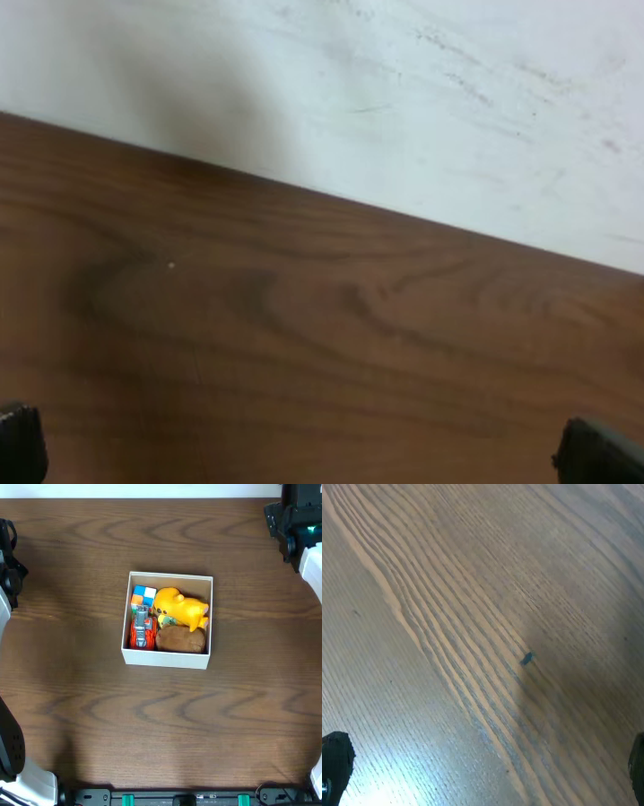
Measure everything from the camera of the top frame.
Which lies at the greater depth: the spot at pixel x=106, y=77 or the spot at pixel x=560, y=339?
The spot at pixel x=560, y=339
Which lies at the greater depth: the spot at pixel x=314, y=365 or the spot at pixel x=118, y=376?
The spot at pixel x=314, y=365
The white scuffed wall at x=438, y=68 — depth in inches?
10.9 in
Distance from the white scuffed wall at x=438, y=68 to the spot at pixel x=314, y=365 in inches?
7.1 in
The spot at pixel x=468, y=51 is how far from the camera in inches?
10.5 in
